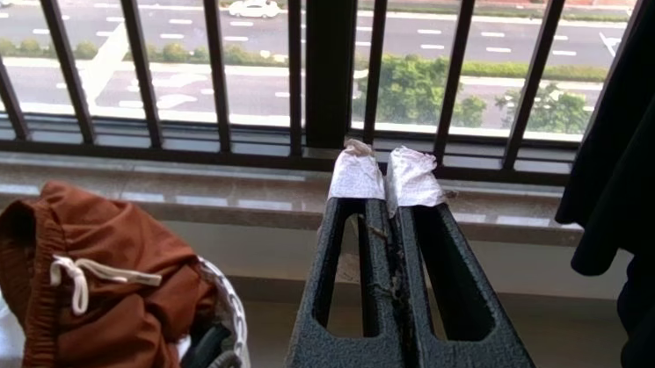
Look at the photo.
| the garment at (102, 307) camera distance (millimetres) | 672 |
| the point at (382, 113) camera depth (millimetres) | 1030 |
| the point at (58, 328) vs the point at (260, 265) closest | point at (58, 328) |
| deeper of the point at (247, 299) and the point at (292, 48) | point at (247, 299) |
